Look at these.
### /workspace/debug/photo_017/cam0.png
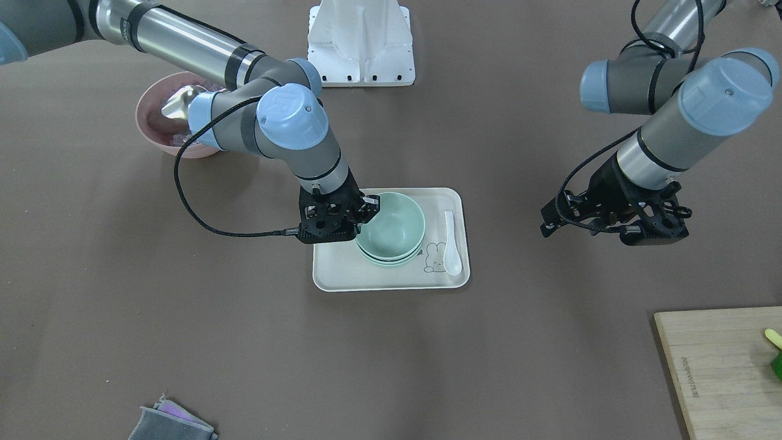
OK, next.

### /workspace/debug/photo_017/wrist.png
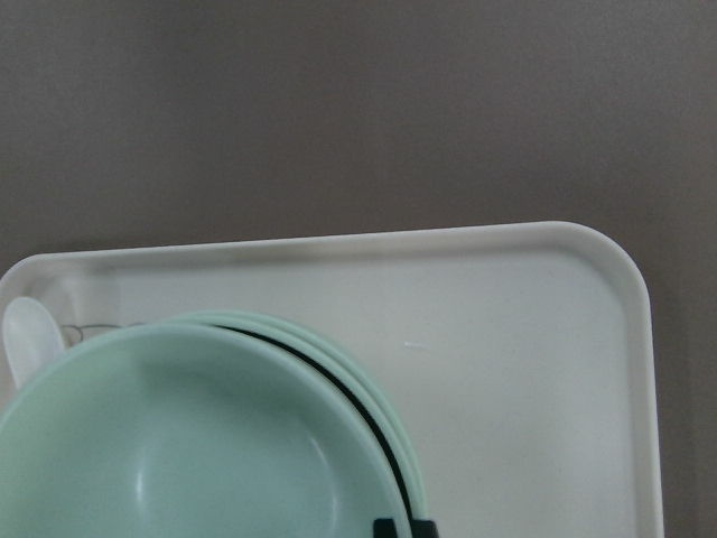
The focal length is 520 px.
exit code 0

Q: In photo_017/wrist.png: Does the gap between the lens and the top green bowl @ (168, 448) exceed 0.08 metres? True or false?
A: True
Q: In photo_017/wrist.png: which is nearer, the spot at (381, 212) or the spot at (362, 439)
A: The spot at (362, 439)
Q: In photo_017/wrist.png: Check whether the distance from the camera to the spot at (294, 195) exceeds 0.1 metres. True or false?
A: True
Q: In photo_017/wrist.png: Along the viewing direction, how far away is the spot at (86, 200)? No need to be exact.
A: Approx. 0.27 metres
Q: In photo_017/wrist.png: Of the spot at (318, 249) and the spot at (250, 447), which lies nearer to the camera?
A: The spot at (250, 447)
